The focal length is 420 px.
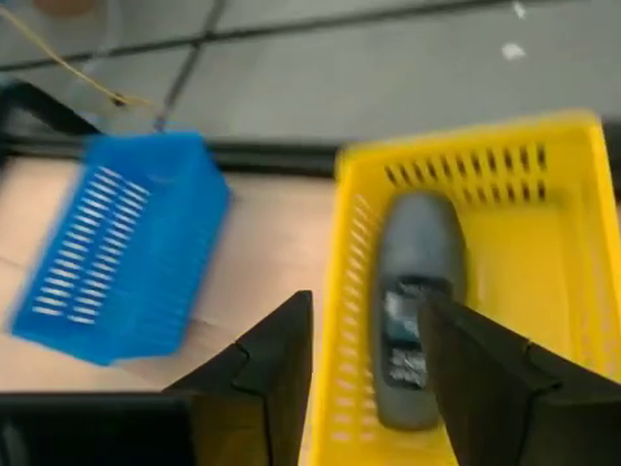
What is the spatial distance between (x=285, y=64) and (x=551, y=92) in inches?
39.83

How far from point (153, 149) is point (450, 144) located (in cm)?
21.5

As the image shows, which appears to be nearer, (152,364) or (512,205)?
(512,205)

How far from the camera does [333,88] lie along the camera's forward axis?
1.54m

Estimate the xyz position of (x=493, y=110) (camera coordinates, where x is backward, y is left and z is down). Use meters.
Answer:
(-1.199, -0.534, -0.356)

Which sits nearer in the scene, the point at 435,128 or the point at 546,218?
the point at 546,218

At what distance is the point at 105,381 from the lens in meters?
0.30

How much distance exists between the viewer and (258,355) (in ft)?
0.23

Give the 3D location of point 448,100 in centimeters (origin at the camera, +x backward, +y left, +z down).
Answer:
(-128.5, -42.9, -41.2)

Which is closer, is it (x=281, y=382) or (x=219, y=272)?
(x=281, y=382)

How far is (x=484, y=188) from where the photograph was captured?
0.676 ft

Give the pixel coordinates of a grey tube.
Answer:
(412,306)

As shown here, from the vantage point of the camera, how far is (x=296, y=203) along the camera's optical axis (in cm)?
28.8

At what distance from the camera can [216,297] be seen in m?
0.29

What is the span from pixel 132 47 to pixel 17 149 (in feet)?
7.25

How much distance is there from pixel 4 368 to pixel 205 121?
62.22 inches

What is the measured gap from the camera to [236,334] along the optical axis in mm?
266

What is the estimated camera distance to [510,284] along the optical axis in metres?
0.20
